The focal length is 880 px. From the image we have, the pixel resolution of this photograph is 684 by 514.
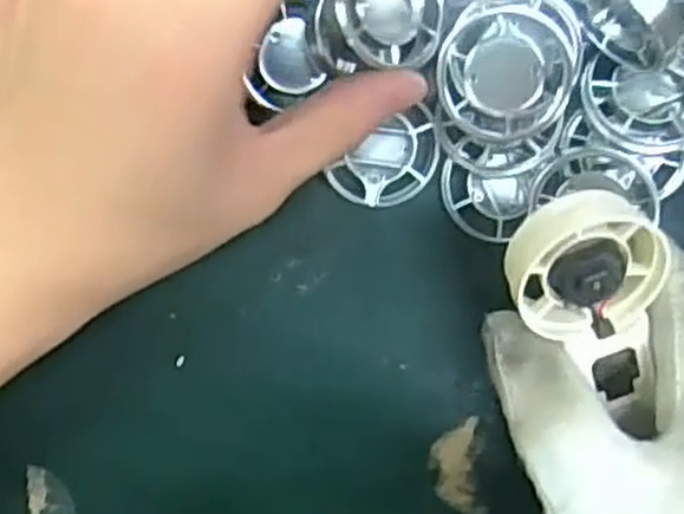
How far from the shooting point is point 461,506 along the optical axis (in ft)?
1.032

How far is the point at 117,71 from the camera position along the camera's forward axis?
0.679ft

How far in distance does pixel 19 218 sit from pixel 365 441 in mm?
152

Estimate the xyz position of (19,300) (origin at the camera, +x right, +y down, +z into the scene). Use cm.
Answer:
(-8.2, 1.1, 22.1)

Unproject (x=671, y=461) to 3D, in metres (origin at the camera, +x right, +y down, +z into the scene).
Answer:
(0.082, 0.051, 0.221)

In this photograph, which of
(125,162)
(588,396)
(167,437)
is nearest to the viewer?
(125,162)

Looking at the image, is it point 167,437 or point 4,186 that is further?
point 167,437

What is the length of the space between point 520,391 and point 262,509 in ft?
0.419

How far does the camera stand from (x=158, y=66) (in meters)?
0.205

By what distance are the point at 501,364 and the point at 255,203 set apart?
0.262 ft

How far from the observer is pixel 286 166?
0.795 ft

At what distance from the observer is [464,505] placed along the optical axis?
31.5 centimetres

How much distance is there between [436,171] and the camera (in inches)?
11.50

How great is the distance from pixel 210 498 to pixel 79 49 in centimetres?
17.7

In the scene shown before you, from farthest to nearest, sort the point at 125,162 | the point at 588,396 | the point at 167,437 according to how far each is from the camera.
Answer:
the point at 167,437
the point at 588,396
the point at 125,162

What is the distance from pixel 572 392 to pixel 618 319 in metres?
0.024

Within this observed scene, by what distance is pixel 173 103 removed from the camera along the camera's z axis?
0.673ft

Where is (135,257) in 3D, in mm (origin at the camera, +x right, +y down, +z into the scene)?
(-54, 0, 230)

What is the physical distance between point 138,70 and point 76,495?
176mm

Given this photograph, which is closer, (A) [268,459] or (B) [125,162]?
(B) [125,162]

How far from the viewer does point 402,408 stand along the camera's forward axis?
310 mm

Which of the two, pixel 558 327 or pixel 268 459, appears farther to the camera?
pixel 268 459

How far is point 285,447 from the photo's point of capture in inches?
12.51
